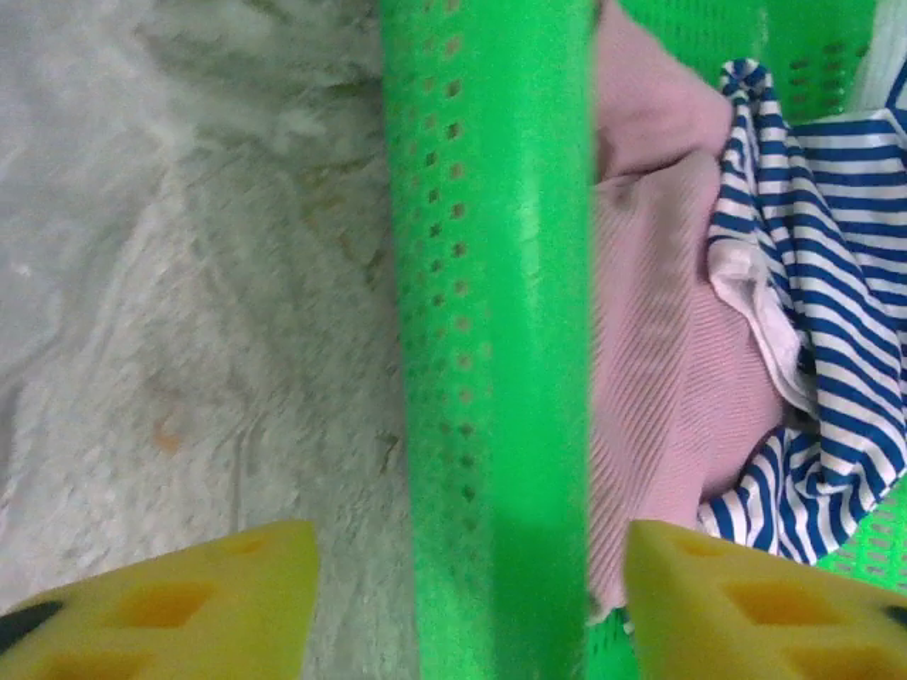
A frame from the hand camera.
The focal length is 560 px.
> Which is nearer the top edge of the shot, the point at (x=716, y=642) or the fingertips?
the fingertips
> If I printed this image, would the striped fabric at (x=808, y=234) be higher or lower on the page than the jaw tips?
higher
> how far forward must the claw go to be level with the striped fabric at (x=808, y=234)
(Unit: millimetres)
129 millimeters
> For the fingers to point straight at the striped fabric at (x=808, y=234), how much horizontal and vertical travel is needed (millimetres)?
123 millimeters right, 21 millimeters up
